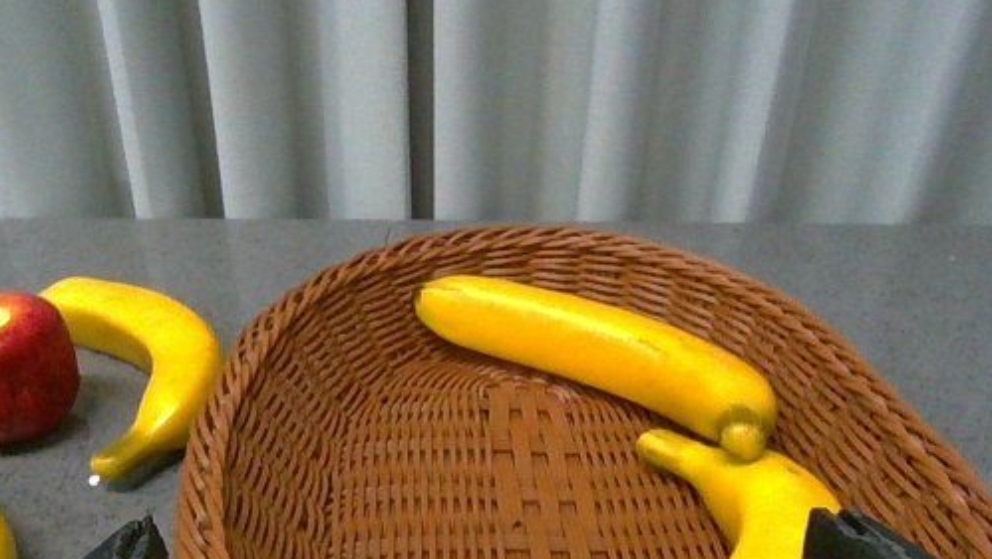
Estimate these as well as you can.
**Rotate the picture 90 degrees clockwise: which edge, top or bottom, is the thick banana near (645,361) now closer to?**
bottom

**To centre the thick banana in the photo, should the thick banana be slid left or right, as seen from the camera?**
left

